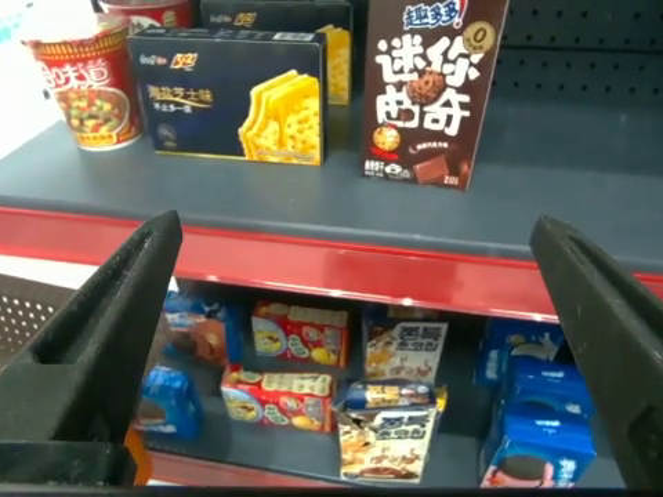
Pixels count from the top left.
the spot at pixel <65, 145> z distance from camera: 42 cm
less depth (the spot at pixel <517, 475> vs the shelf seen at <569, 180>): the shelf seen at <569, 180>
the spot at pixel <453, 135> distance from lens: 34 cm
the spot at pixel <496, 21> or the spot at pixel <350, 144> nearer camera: the spot at pixel <496, 21>
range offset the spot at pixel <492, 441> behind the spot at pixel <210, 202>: 19 cm
